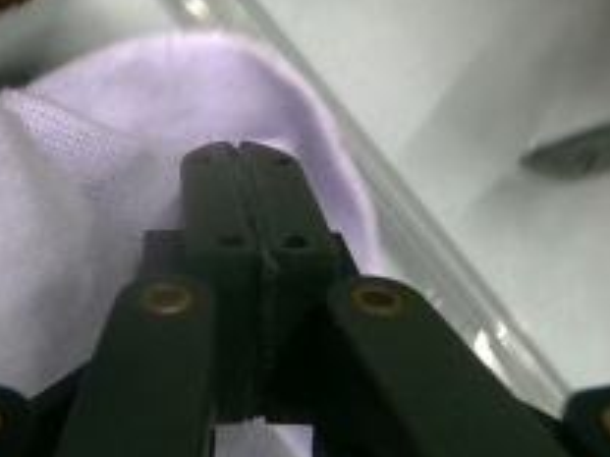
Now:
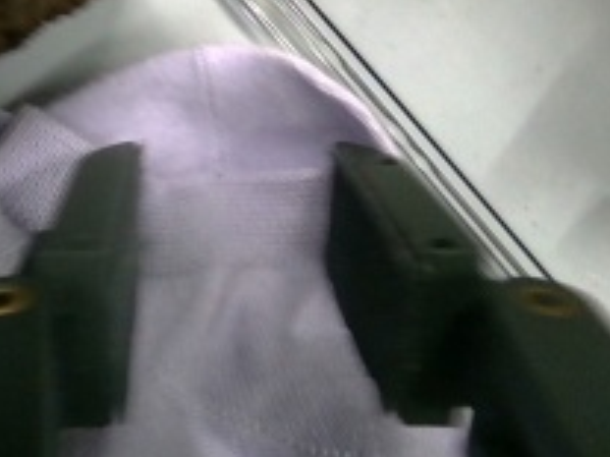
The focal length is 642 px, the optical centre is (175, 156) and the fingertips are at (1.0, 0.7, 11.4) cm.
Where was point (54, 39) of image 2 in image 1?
[1, 28]
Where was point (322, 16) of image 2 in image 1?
[262, 11]
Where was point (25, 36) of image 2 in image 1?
out of view
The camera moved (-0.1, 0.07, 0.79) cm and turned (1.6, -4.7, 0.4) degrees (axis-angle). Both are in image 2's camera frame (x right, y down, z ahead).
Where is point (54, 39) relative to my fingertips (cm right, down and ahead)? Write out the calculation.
Same point in image 1: (1, 28)
Lens distortion: small, but there's too little parallax to triangulate reliably
Depth ≈ 13.1 cm
Right of the camera = (x - centre x) · depth / focal length = (54 - 175) · 13.1 / 642 = -2.5 cm
Down from the camera = (y - centre y) · depth / focal length = (39 - 156) · 13.1 / 642 = -2.4 cm
Offset = (right, down, depth) - fingertips = (-2.5, -2.4, 13.1) - (1.0, 0.7, 11.4) = (-3.5, -3.1, 1.7) cm
Between the fingers? no
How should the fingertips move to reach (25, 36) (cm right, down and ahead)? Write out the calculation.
Same point in image 1: out of view, so can't triangulate
Depth ≈ 12.4 cm
Right of the camera = (x - centre x) · depth / focal length = (25 - 175) · 12.4 / 642 = -2.9 cm
Down from the camera = (y - centre y) · depth / focal length = (36 - 156) · 12.4 / 642 = -2.3 cm
Offset = (right, down, depth) - fingertips = (-2.9, -2.3, 12.4) - (1.0, 0.7, 11.4) = (-3.9, -3.0, 1.0) cm
Between the fingers? no
